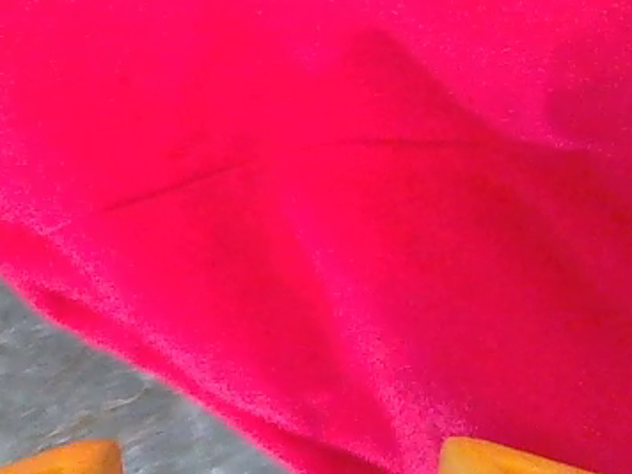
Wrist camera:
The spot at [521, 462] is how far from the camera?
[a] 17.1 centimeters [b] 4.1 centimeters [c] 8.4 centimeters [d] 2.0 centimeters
c
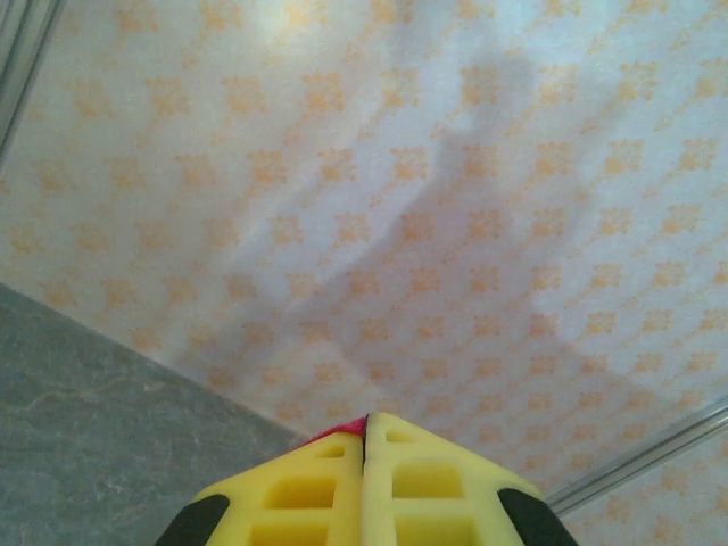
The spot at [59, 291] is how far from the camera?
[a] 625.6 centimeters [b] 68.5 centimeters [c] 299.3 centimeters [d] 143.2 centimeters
b
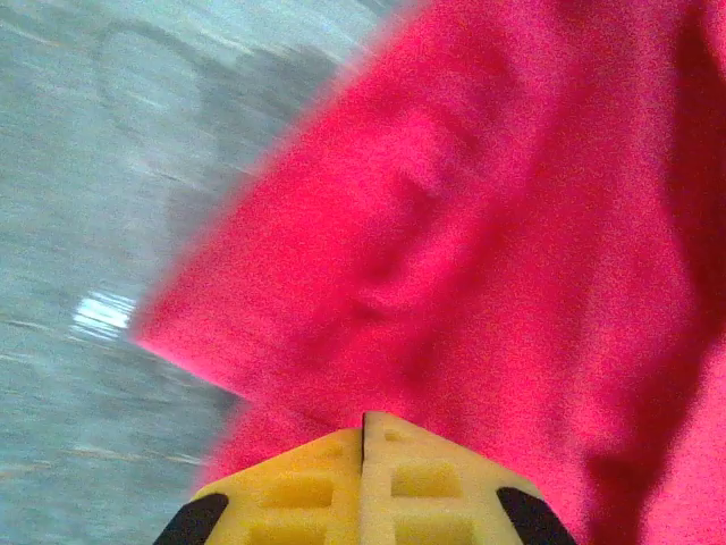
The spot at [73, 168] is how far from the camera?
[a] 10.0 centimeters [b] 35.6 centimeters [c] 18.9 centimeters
a
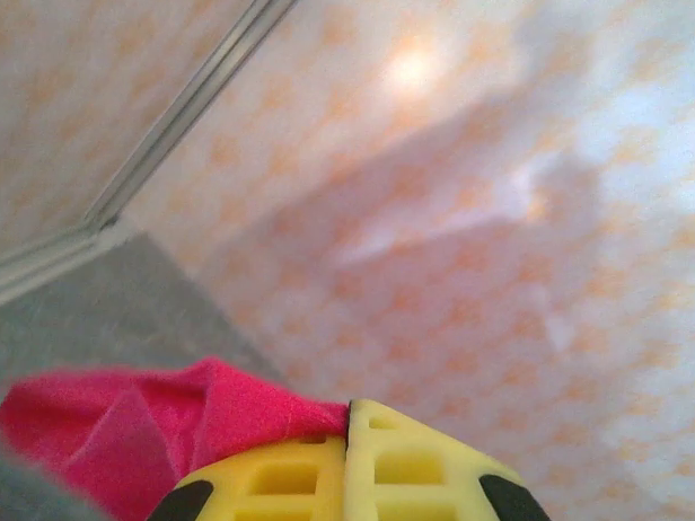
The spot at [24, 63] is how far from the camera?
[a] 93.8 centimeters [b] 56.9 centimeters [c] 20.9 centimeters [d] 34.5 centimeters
d
